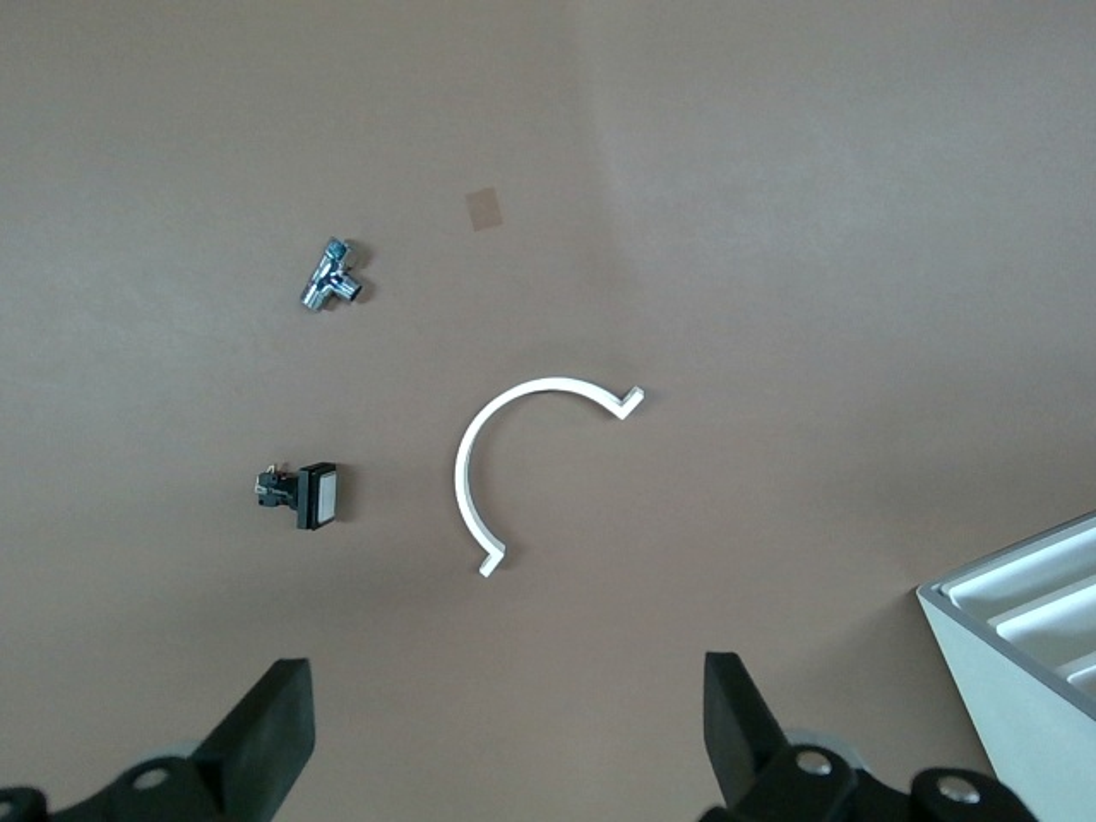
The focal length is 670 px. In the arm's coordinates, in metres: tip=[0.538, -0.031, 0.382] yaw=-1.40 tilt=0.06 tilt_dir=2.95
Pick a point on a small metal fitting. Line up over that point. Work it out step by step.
Small metal fitting: at (333, 278)
Going straight down, the gripper lands at: (551, 426)
Offset right in the image ≈ -0.167 m
Offset up in the image ≈ 0.123 m
Image right, in the arm's axes = (cos(yaw), sin(yaw)) = (cos(-1.40), sin(-1.40)) = (0.170, -0.985)
Image up, in the arm's axes = (-sin(yaw), cos(yaw)) = (0.985, 0.170)
Move = offset right · image right + offset up · image up = -0.167 · (0.170, -0.985) + 0.123 · (0.985, 0.170) = (0.093, 0.185) m
Goal = tip + move = (0.538, -0.031) + (0.093, 0.185) = (0.631, 0.154) m
Length of the move = √(0.093² + 0.185²) = 0.207 m
Lined up before the move (within 0.02 m)? 0.207 ≥ 0.02, so no
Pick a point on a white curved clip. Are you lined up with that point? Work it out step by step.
White curved clip: at (553, 384)
Going straight down, the gripper lands at: (551, 426)
Offset right in the image ≈ 0.003 m
Offset up in the image ≈ 0.035 m
Image right, in the arm's axes = (cos(yaw), sin(yaw)) = (cos(-1.40), sin(-1.40)) = (0.170, -0.985)
Image up, in the arm's axes = (-sin(yaw), cos(yaw)) = (0.985, 0.170)
Move = offset right · image right + offset up · image up = 0.003 · (0.170, -0.985) + 0.035 · (0.985, 0.170) = (0.035, 0.003) m
Goal = tip + move = (0.538, -0.031) + (0.035, 0.003) = (0.573, -0.028) m
Length of the move = √(0.035² + 0.003²) = 0.035 m
Lined up (within 0.02 m)? 0.035 ≥ 0.02, so no
